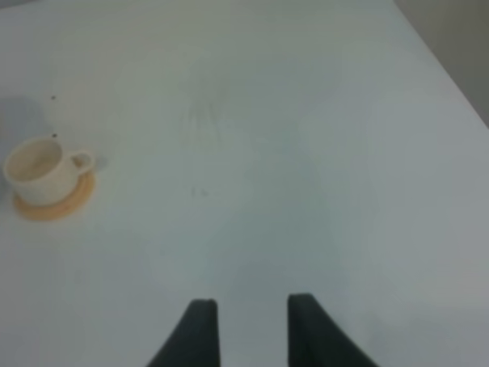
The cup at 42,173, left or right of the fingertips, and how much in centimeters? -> My estimate is 17.3 cm left.
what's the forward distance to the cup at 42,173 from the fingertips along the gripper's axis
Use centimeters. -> About 35.1 cm, forward only.
